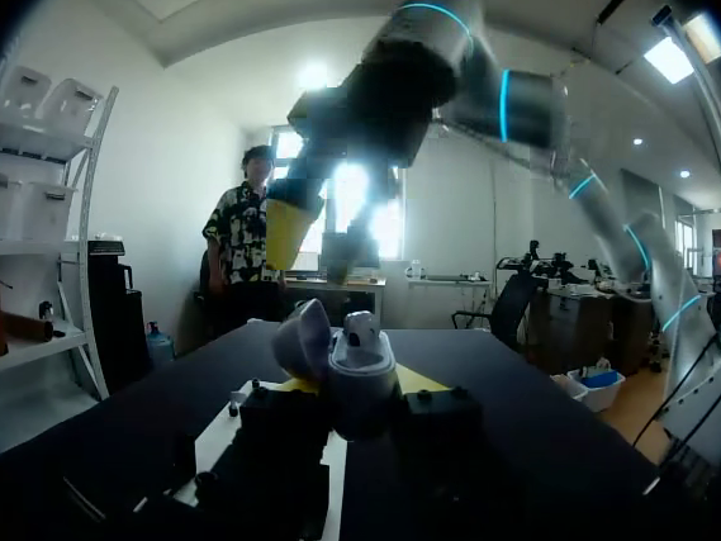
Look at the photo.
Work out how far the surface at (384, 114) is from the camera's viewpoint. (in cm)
roughly 16.3 centimetres
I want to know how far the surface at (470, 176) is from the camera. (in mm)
roughly 2556 millimetres
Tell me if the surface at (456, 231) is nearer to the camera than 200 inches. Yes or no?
yes
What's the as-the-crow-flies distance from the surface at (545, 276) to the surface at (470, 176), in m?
roughly 1.442 metres
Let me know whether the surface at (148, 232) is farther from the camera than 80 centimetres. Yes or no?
yes
